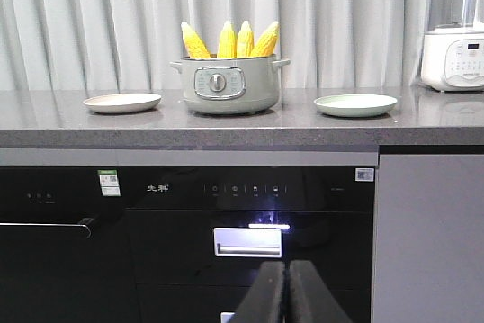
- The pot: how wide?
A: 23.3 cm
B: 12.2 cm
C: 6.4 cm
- B
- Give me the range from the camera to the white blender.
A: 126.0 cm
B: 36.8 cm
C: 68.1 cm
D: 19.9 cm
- A
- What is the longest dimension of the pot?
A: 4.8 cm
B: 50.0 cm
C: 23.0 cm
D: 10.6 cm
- C
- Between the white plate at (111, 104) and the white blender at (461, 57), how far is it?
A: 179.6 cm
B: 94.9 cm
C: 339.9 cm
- B
